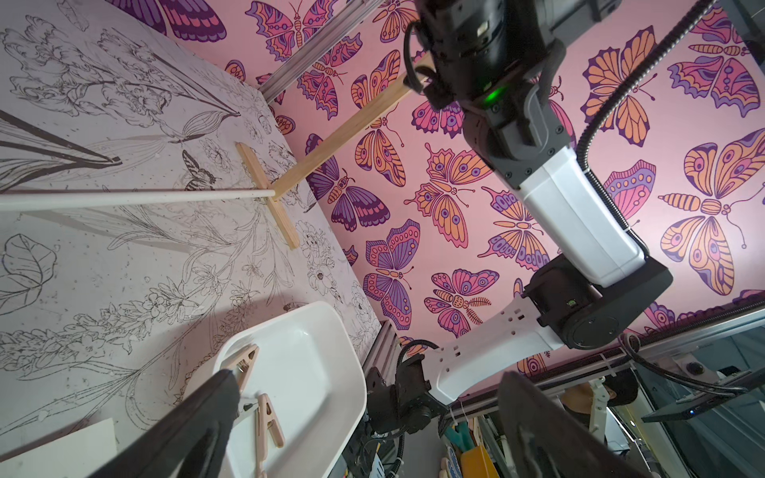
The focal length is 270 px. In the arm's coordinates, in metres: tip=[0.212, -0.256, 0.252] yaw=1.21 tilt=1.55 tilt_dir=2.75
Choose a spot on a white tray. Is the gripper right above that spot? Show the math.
White tray: at (306, 371)
Going straight down, the gripper lands: below the image
Gap right in the image ≈ 0.175 m
Gap up in the image ≈ 0.208 m
Image right, in the arm's axes = (cos(yaw), sin(yaw)) = (cos(1.21), sin(1.21)) = (0.353, 0.936)
Image up, in the arm's axes = (-sin(yaw), cos(yaw)) = (-0.936, 0.353)
Move = gap right · image right + gap up · image up = 0.175 · (0.353, 0.936) + 0.208 · (-0.936, 0.353) = (-0.133, 0.237) m
Goal = tip + move = (0.212, -0.256) + (-0.133, 0.237) = (0.079, -0.019) m
Distance to move = √((-0.133)² + 0.237²) = 0.272 m
Lined up (within 0.02 m)? 0.272 ≥ 0.02, so no
